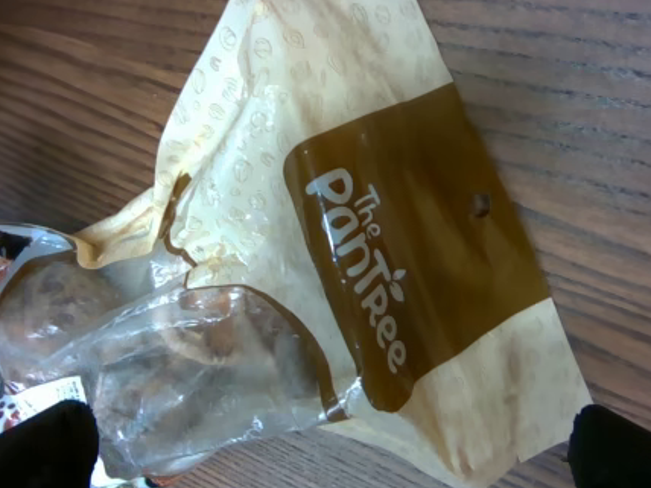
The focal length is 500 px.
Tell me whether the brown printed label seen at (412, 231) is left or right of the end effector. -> Right
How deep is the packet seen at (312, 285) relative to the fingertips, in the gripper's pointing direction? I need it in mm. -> About 37 mm
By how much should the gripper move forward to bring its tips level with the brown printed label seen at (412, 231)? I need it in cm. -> About 4.5 cm
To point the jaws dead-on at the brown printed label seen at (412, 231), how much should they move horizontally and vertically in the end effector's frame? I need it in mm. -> Right 19 mm, up 22 mm
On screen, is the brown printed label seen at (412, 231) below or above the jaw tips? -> Above
